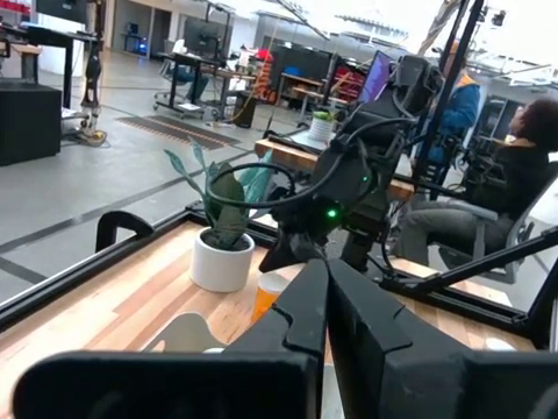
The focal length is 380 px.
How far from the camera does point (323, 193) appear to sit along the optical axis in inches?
19.18

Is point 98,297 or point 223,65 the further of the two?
point 223,65

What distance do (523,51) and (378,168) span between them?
16.366ft

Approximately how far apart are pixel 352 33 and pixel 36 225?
3915mm

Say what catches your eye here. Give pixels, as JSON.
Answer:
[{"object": "person", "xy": [516, 175]}, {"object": "orange bottle", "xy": [266, 299]}]

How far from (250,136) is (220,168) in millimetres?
4847

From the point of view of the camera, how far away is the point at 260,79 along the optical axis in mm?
5021

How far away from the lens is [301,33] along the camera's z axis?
15.665 ft

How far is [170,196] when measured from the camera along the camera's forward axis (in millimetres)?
3278

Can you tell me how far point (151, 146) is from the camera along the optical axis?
4.495 meters

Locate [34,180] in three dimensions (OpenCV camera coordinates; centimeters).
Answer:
(-186.5, -21.7, 295.2)

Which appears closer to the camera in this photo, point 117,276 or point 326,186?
point 326,186

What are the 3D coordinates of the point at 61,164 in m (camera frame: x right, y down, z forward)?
(-1.895, -0.390, 3.363)

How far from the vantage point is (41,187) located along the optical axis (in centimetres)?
287.1

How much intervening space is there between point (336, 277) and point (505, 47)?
5374mm

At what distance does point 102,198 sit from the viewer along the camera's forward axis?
2938 mm

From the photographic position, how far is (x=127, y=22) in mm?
5596

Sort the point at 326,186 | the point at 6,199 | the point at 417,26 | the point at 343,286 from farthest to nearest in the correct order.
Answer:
the point at 417,26, the point at 6,199, the point at 326,186, the point at 343,286
